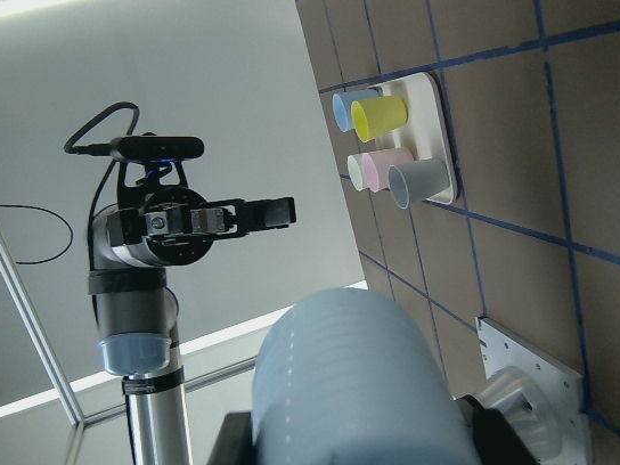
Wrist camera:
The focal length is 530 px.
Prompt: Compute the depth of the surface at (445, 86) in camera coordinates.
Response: 808 mm.

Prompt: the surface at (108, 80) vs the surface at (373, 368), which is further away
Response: The surface at (108, 80).

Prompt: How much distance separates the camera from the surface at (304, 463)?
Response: 119 mm.

